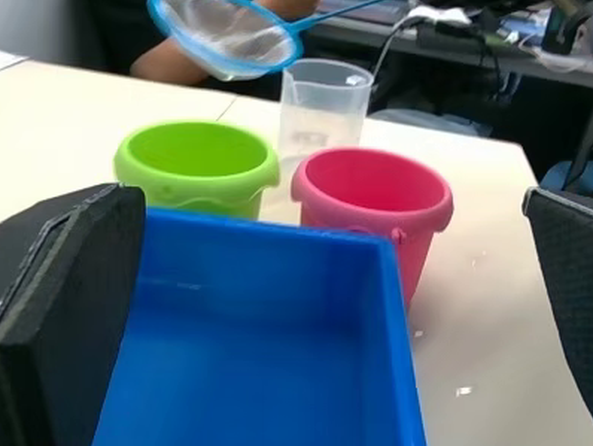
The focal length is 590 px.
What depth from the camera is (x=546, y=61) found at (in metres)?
1.197

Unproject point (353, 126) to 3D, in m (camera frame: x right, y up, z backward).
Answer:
(0.061, 0.105, -0.629)

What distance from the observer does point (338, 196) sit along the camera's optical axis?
1.530 feet

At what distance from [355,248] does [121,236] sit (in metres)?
0.288

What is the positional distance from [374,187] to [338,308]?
0.425ft

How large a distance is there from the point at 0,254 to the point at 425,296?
16.70 inches

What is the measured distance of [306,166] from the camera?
0.431 metres

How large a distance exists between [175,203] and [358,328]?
0.146 m

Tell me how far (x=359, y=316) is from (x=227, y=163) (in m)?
0.179

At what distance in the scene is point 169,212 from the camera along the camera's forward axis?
0.381 meters

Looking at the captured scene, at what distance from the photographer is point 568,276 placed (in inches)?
3.46

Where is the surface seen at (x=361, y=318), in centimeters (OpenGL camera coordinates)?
(4.1, -6.0, -38.2)

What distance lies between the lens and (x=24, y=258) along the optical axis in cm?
6.9

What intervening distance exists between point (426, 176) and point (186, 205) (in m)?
0.188

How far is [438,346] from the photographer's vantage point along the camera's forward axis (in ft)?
1.376

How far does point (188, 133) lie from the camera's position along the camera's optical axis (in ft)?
1.571

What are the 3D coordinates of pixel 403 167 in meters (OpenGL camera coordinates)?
(0.085, 0.045, -0.471)

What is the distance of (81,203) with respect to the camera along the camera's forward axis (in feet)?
0.260
